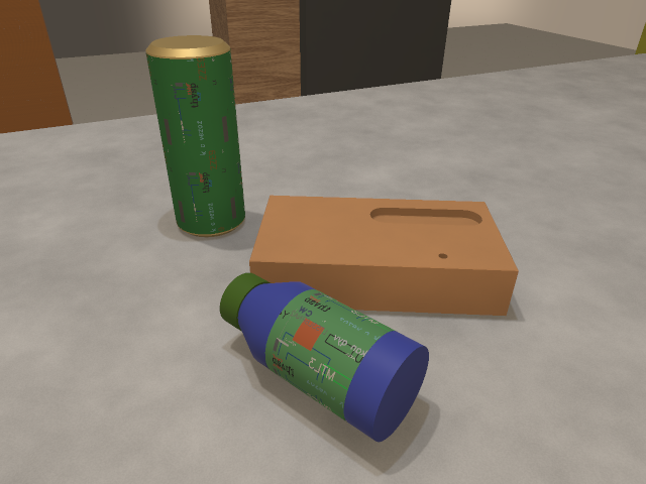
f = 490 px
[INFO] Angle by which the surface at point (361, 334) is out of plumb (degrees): 87
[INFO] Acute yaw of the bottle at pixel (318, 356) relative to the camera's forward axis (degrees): 51
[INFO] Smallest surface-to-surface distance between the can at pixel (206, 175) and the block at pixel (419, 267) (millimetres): 26
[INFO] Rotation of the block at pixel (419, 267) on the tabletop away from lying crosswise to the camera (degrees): 3
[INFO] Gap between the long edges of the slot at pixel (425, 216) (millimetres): 21
